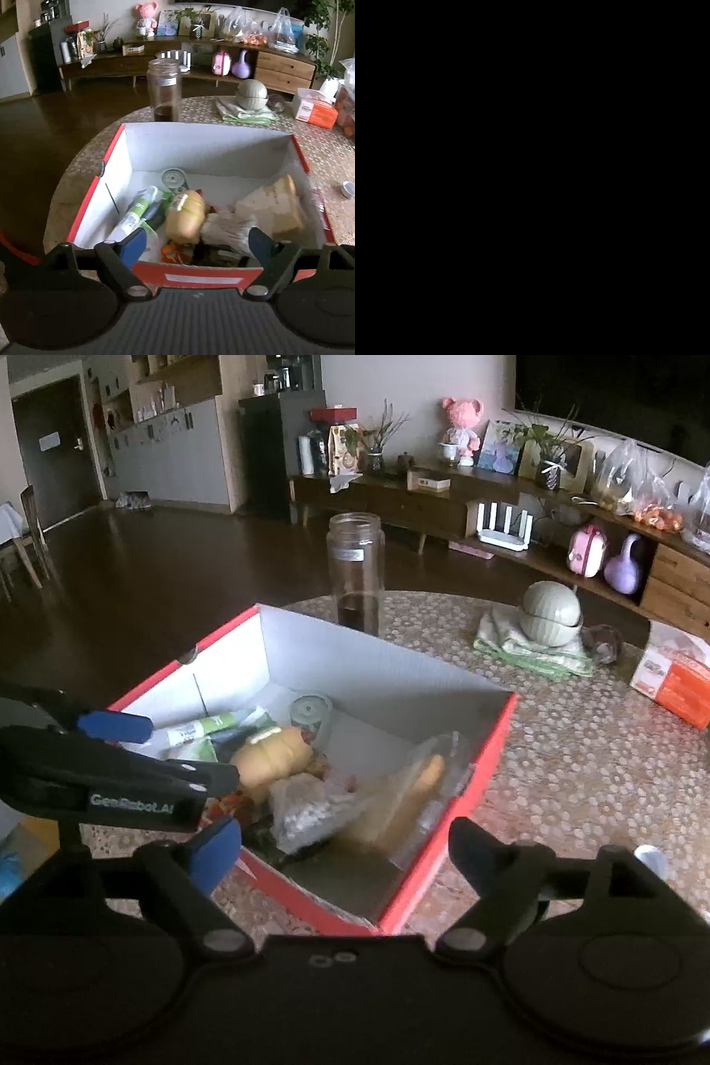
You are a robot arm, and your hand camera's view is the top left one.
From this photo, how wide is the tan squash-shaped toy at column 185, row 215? 0.049 m
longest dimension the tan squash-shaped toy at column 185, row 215 0.073 m
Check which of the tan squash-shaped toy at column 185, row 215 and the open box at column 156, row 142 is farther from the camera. the open box
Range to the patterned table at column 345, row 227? 0.309 m
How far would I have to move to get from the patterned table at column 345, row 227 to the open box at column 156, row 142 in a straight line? 0.378 m
